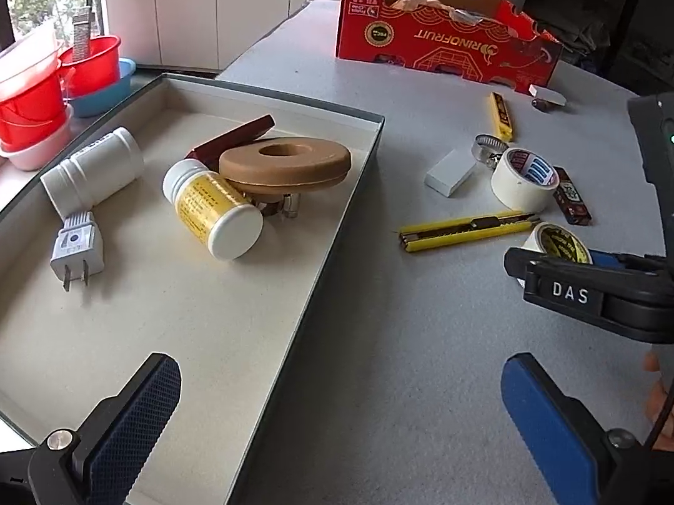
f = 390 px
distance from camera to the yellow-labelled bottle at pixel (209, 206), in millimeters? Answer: 191 mm
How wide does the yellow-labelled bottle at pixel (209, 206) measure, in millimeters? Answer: 32 mm
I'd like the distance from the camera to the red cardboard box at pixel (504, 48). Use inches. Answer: 15.9 in
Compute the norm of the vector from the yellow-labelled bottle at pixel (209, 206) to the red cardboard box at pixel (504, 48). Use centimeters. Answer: 41.4 cm
